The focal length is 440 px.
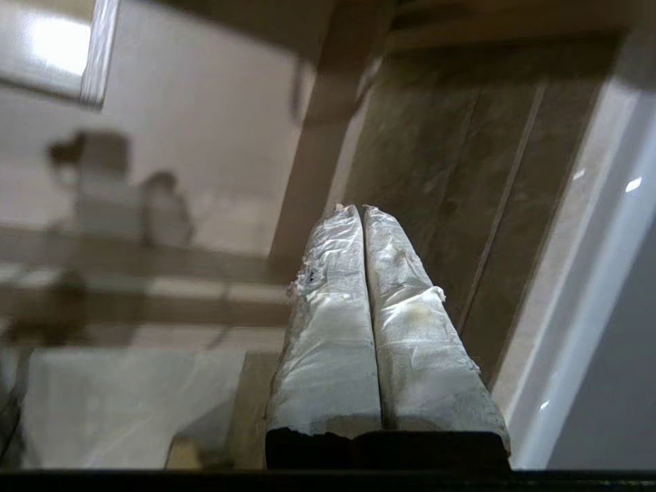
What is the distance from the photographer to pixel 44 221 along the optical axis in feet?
1.431

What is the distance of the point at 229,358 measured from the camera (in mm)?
843

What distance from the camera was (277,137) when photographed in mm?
510

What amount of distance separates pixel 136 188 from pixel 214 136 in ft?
0.334

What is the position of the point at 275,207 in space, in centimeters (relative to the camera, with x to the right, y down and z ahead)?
(-6.3, -4.8, 53.5)

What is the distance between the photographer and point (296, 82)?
1.641 ft

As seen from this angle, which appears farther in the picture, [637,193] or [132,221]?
[132,221]

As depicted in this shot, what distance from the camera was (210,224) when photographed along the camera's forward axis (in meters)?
0.506

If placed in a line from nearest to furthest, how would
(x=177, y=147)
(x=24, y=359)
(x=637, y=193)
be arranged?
(x=637, y=193)
(x=177, y=147)
(x=24, y=359)

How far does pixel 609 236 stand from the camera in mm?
348

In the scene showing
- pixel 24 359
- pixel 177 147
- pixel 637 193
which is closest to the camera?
pixel 637 193

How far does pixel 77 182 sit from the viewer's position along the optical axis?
440 mm

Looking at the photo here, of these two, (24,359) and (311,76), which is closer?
(311,76)

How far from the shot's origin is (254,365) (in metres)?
0.809

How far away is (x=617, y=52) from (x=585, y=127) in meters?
0.054

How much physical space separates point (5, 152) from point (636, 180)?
0.556m

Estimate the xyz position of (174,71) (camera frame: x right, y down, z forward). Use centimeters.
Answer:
(-15.9, -18.1, 44.8)

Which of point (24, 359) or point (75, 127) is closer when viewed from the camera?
point (75, 127)

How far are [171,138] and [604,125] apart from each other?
15.84 inches

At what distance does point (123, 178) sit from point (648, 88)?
47.6 centimetres

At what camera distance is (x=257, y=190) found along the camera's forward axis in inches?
20.43

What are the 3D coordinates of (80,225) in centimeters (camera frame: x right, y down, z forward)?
(-25.8, -2.1, 45.1)

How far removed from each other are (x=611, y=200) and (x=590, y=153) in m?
0.043
